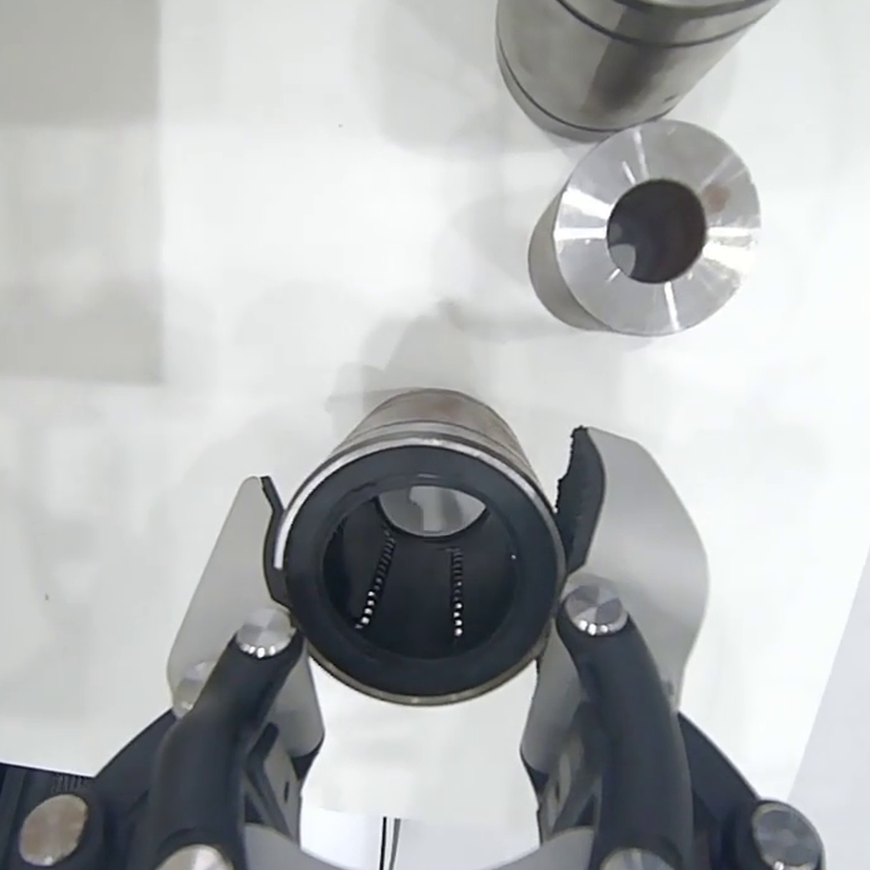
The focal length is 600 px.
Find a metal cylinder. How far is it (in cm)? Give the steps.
Pixel: (644, 245)
Edge pixels: (568, 179), (732, 293)
Apparent span = √((732 - 568)² + (293 - 179)²) = 200 px
True span ≈ 3.7 cm
Depth = focal length × true span / apparent span = 600 × 3.7 / 200 = 11.1 cm
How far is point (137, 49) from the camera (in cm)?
15.0
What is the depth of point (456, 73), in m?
0.15
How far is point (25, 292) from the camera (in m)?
0.17
